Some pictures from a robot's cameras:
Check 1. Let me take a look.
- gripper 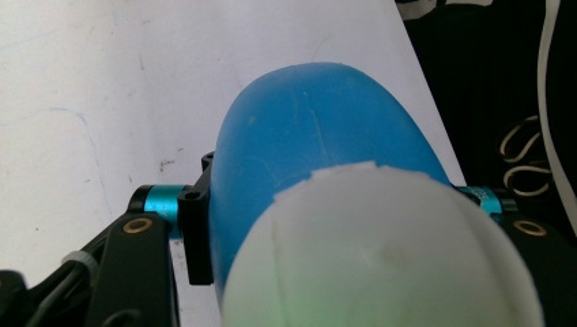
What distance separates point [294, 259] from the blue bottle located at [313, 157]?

Straight line: 3.2 cm.

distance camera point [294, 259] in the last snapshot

6.2 cm or so.

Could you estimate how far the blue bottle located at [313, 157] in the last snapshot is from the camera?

That's 8.4 cm.

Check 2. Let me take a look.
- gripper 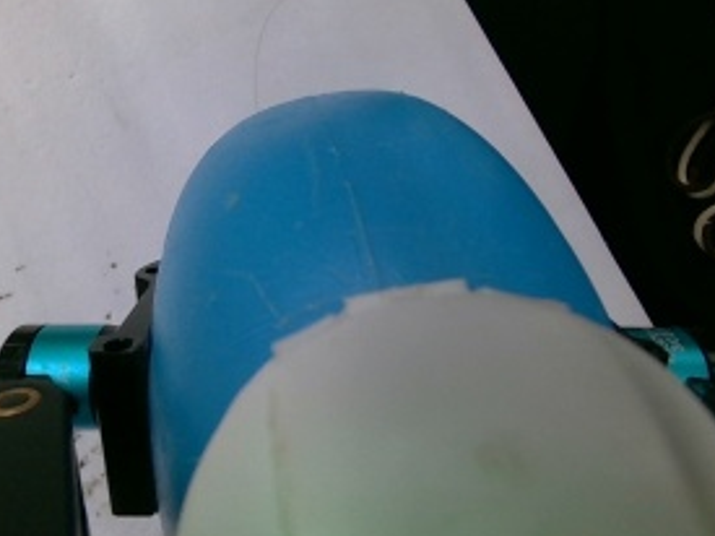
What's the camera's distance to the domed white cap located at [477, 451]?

6.3 cm.

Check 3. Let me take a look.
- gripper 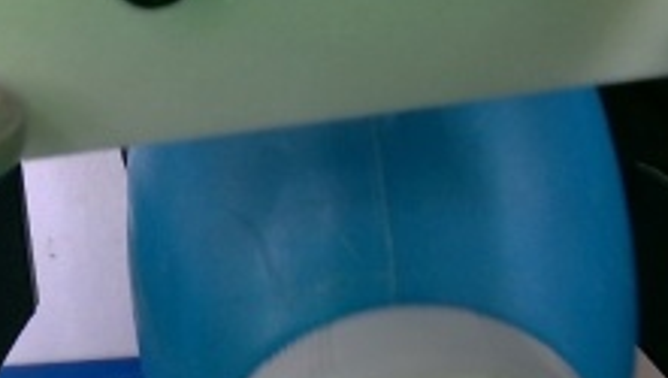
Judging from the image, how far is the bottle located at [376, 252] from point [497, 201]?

approx 1.5 cm

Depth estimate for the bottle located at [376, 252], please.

7.3 cm.

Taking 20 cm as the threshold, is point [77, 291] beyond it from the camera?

yes

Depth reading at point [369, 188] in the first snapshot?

Looks like 7.4 cm.

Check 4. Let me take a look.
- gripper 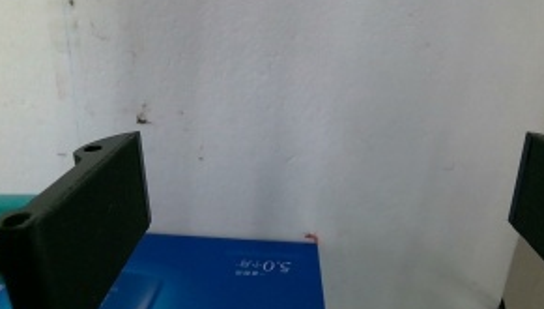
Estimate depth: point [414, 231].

The camera is 27.6 cm from point [414, 231].

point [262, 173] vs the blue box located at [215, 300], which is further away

Point [262, 173] lies farther out.

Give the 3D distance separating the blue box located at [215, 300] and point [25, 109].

It comes to 16.3 cm.

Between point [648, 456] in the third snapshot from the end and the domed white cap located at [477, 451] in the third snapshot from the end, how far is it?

Best guess: 2.0 cm.

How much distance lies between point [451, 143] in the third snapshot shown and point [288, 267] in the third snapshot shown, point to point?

That's roughly 2.3 cm.

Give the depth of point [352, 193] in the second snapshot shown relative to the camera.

That's 9.4 cm.

